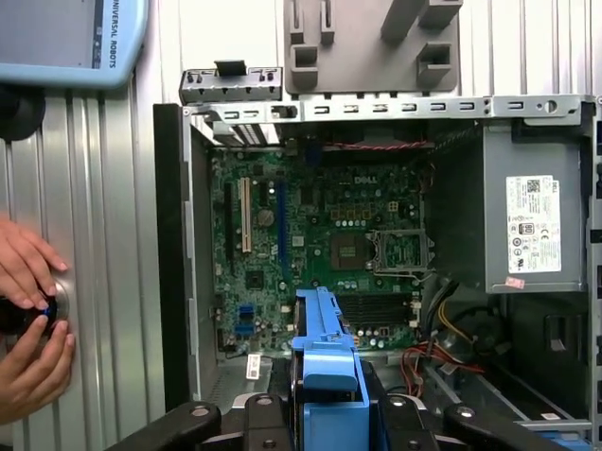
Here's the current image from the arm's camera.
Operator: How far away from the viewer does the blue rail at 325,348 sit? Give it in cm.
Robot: 13.3 centimetres.
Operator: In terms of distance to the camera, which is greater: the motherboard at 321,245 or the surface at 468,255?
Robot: The motherboard at 321,245.
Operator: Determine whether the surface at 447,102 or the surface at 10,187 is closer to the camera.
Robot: The surface at 447,102.
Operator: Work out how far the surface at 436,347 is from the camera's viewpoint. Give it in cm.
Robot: 40.8 centimetres.
